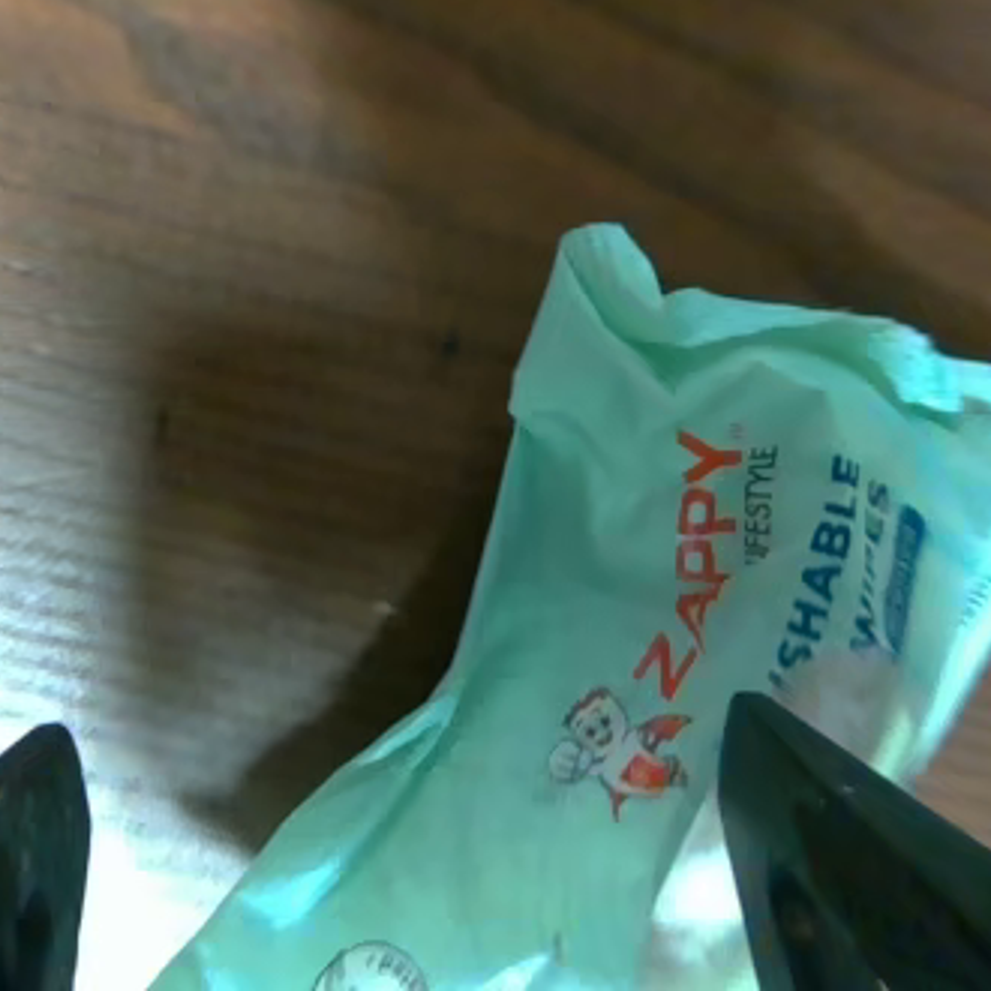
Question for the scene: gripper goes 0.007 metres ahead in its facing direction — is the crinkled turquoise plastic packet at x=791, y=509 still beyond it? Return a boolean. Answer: True
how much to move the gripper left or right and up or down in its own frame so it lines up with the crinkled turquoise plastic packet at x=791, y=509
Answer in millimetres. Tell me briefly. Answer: Shift 43 millimetres right and 23 millimetres up.
